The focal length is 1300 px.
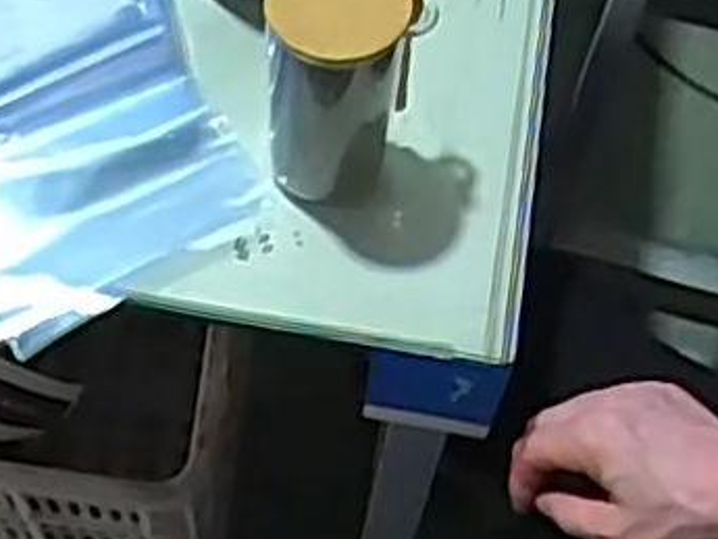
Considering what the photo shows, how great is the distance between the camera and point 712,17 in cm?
105.9

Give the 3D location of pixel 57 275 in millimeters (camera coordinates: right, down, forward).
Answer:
(-155, 3, 660)

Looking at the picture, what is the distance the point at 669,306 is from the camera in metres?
1.32

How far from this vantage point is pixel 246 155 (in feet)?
2.32

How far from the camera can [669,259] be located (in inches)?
51.53

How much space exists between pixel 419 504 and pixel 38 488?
0.926ft

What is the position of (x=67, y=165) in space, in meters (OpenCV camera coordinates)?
(-0.158, -0.057, 0.697)

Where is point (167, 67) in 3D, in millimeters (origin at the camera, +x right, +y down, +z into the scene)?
(-106, -112, 716)

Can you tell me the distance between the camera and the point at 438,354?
66.8 cm

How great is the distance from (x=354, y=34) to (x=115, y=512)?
1.744 feet

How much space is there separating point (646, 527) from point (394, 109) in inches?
9.69

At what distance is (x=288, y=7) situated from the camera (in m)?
0.60

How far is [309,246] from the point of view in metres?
0.69

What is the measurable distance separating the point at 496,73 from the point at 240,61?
14.8 cm

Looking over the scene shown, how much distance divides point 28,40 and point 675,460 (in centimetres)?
41.8

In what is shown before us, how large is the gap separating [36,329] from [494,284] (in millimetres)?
238

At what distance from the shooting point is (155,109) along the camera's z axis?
71.5cm

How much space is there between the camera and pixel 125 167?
2.308 feet
